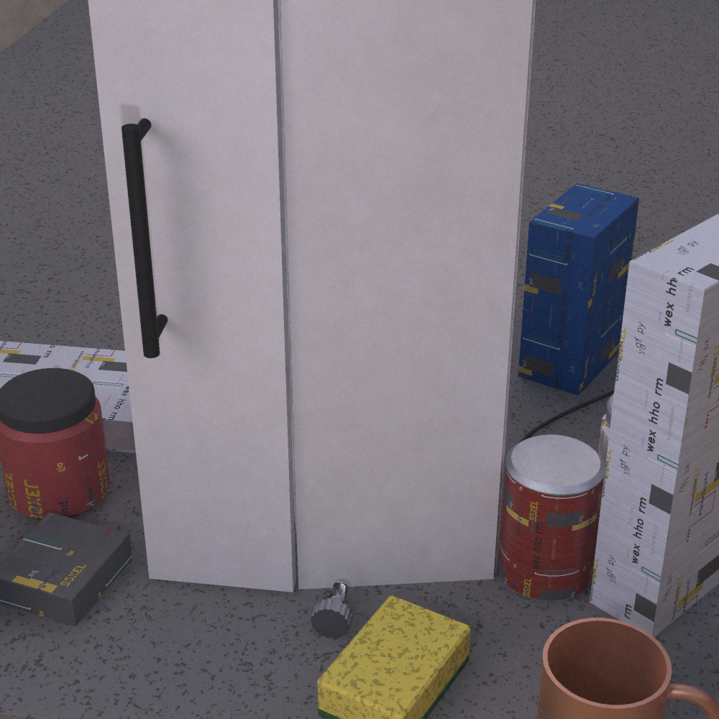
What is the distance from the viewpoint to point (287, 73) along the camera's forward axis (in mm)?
826

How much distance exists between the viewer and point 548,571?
1008mm

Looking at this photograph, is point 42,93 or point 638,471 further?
point 42,93

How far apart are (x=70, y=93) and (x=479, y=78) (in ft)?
4.134

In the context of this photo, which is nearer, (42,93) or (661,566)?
(661,566)

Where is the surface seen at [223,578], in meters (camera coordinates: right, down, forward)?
(-0.105, 0.169, 1.037)

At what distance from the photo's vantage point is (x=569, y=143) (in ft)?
5.937

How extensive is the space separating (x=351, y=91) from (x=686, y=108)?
3.939 feet

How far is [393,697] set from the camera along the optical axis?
2.946 ft

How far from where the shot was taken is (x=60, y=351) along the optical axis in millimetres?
1281

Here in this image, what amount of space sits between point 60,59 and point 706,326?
1488 millimetres

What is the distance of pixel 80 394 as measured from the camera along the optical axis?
1.090 meters

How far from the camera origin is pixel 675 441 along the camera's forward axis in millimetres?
904

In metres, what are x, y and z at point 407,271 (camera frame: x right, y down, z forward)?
(0.032, -0.059, 0.904)

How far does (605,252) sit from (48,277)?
623mm

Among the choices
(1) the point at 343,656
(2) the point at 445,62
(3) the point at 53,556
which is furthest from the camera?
(3) the point at 53,556

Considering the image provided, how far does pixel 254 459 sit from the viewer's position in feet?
3.193

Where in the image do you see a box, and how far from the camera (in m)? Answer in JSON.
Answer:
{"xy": [62, 568], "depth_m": 1.021}

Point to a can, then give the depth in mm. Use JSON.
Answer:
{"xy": [550, 517], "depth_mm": 982}
